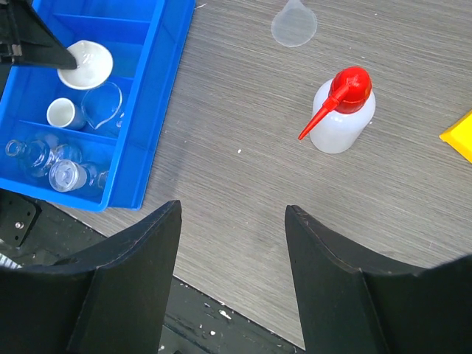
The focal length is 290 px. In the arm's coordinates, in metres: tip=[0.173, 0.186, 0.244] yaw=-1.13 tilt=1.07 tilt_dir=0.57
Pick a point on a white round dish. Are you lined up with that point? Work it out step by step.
White round dish: pixel (94, 58)
Spot straight below the gripper: (274, 223)
Gap right in the image ≈ -0.213 m
Gap up in the image ≈ 0.199 m
Image right, in the arm's axes = (cos(yaw), sin(yaw)) = (cos(-1.13), sin(-1.13)) = (0.427, -0.904)
Image up, in the arm's axes = (-sin(yaw), cos(yaw)) = (0.904, 0.427)
Move = gap right * image right + gap up * image up = -0.213 * (0.427, -0.904) + 0.199 * (0.904, 0.427) = (0.089, 0.278) m
Target = tip + move = (0.173, 0.186) + (0.089, 0.278) = (0.262, 0.464) m
Distance to move = sqrt(0.089^2 + 0.278^2) = 0.292 m
Lined up (within 0.02 m)? 0.292 >= 0.02, so no
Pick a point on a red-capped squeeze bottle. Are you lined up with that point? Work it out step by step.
Red-capped squeeze bottle: pixel (344, 99)
Spot straight below the gripper: (274, 223)
Gap right in the image ≈ 0.073 m
Gap up in the image ≈ 0.098 m
Image right, in the arm's axes = (cos(yaw), sin(yaw)) = (cos(-1.13), sin(-1.13)) = (0.427, -0.904)
Image up, in the arm's axes = (-sin(yaw), cos(yaw)) = (0.904, 0.427)
Move = gap right * image right + gap up * image up = 0.073 * (0.427, -0.904) + 0.098 * (0.904, 0.427) = (0.120, -0.024) m
Target = tip + move = (0.173, 0.186) + (0.120, -0.024) = (0.293, 0.162) m
Distance to move = sqrt(0.120^2 + (-0.024)^2) = 0.122 m
Lined up (within 0.02 m)? 0.122 >= 0.02, so no
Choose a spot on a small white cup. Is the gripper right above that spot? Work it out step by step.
Small white cup: pixel (64, 114)
Spot straight below the gripper: (274, 223)
Gap right in the image ≈ -0.296 m
Gap up in the image ≈ 0.152 m
Image right, in the arm's axes = (cos(yaw), sin(yaw)) = (cos(-1.13), sin(-1.13)) = (0.427, -0.904)
Image up, in the arm's axes = (-sin(yaw), cos(yaw)) = (0.904, 0.427)
Move = gap right * image right + gap up * image up = -0.296 * (0.427, -0.904) + 0.152 * (0.904, 0.427) = (0.011, 0.332) m
Target = tip + move = (0.173, 0.186) + (0.011, 0.332) = (0.184, 0.518) m
Distance to move = sqrt(0.011^2 + 0.332^2) = 0.332 m
Lined up (within 0.02 m)? 0.332 >= 0.02, so no
